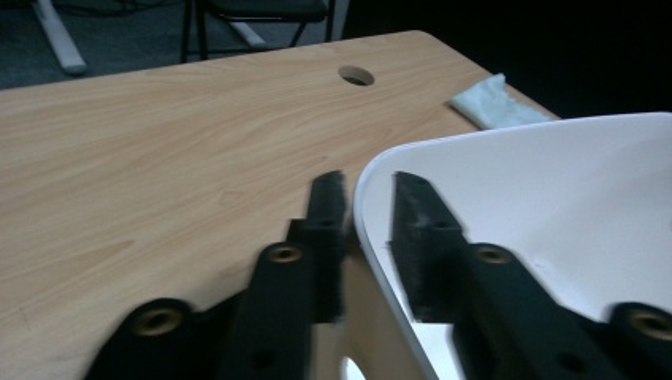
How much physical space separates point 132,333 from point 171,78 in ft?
1.190

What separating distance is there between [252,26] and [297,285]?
1.876m

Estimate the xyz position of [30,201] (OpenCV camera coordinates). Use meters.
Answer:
(-0.206, 0.008, 0.231)

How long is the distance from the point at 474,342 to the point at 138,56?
64.62 inches

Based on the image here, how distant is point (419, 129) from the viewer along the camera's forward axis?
1.321 ft

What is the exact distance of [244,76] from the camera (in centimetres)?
39.1

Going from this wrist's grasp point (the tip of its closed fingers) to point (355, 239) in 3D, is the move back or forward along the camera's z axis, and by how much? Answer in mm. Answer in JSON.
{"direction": "back", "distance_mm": 22}

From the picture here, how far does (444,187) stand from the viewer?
17.1cm

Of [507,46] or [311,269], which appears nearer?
[311,269]

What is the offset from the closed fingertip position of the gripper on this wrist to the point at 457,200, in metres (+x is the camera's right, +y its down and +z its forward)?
(0.054, -0.002, 0.068)

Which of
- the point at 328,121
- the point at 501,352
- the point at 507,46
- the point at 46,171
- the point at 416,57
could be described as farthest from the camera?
the point at 507,46

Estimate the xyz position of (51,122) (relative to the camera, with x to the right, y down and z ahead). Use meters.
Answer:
(-0.235, -0.056, 0.282)

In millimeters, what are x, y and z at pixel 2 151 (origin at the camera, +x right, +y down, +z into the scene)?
(-247, -29, 253)

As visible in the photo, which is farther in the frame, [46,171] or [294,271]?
[46,171]

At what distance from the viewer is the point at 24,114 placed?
0.920 ft

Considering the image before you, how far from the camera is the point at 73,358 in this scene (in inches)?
7.03

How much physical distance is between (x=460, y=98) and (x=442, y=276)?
0.421 metres

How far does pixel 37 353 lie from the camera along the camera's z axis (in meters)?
0.176

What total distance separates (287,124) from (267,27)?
1.582m

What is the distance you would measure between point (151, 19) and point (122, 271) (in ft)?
5.768

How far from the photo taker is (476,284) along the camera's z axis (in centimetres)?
6.0

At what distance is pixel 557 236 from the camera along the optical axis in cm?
24.8

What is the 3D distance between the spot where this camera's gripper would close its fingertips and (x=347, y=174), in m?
0.209

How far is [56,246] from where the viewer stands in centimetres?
21.5

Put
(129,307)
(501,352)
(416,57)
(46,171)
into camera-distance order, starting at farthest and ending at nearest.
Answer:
(416,57), (46,171), (129,307), (501,352)

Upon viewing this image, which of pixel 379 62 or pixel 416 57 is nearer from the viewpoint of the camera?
pixel 379 62

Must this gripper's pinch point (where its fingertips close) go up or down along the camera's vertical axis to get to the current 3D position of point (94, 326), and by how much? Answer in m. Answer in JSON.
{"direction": "down", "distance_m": 0.069}
